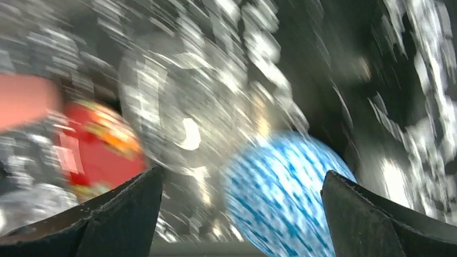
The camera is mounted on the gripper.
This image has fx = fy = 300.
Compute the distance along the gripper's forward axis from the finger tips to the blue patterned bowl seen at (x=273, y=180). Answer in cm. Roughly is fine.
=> 5 cm
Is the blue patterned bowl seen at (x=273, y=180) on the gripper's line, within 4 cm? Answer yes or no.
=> No
